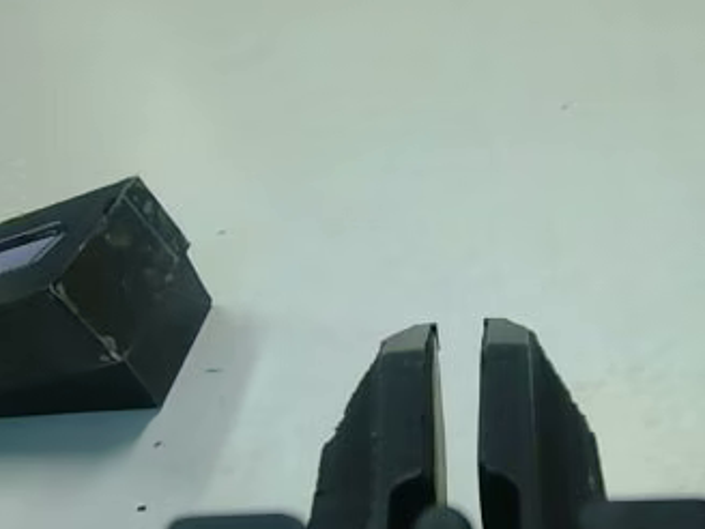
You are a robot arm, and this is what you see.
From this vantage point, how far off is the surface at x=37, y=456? 18.9cm
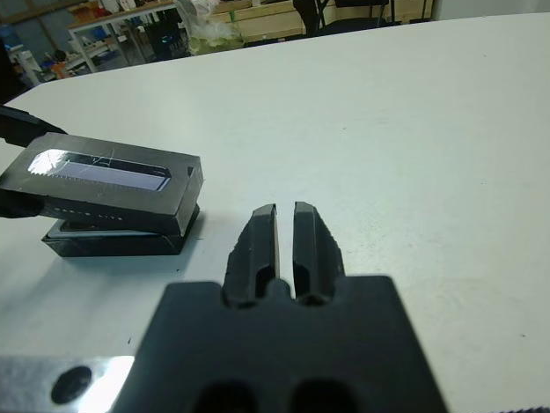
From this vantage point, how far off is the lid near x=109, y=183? 17.5cm
